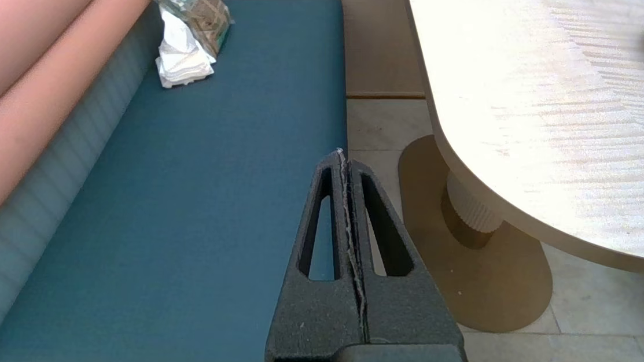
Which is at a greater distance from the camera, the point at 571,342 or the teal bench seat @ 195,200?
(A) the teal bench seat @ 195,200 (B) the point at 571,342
B
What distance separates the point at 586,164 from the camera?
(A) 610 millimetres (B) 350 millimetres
B
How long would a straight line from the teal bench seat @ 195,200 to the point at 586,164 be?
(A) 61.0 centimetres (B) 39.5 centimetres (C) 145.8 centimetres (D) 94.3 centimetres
A
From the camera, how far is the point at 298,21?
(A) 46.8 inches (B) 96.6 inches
A
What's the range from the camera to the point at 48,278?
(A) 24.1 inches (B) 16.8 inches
A
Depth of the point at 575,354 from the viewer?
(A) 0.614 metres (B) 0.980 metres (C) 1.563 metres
B
